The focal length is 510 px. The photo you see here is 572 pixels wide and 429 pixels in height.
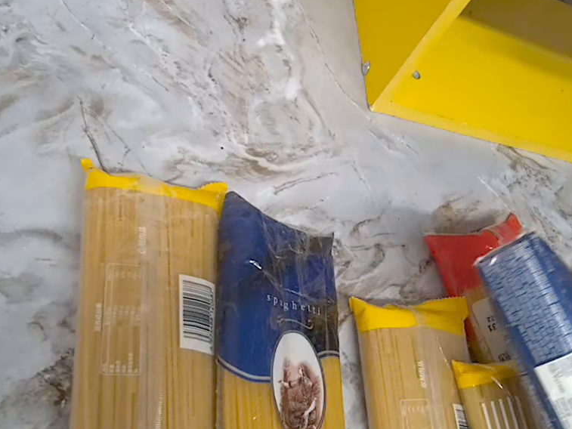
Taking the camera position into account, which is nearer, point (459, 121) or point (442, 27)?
point (442, 27)

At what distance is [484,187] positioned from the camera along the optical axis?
1.459 ft

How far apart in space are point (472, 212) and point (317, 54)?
174mm

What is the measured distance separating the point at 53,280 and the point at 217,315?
89 millimetres

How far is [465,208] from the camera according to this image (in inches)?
16.71

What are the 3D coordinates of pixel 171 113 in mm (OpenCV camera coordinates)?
(-76, -59, 351)

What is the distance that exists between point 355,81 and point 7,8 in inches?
9.89

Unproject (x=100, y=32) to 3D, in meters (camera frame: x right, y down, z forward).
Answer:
(-0.123, -0.108, 0.357)

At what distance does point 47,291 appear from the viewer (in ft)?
0.87

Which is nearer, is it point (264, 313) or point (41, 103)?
point (264, 313)

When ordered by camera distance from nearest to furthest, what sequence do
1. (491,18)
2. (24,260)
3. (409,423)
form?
(24,260), (409,423), (491,18)

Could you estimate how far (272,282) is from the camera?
28.4 centimetres

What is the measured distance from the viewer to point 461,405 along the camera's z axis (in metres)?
0.31

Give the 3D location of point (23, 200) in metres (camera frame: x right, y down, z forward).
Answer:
(-0.145, -0.005, 0.284)

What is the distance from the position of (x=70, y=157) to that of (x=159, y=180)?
0.170 ft

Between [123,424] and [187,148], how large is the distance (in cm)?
17.6

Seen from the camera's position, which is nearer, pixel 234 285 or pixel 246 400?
pixel 246 400

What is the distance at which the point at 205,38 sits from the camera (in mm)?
394

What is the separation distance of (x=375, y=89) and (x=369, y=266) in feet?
0.47

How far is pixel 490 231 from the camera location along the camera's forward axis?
1.261 feet

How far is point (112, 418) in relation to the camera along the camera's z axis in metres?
0.22

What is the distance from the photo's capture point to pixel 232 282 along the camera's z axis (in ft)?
0.90

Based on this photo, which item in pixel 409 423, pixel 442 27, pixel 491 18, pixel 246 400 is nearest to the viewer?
pixel 246 400
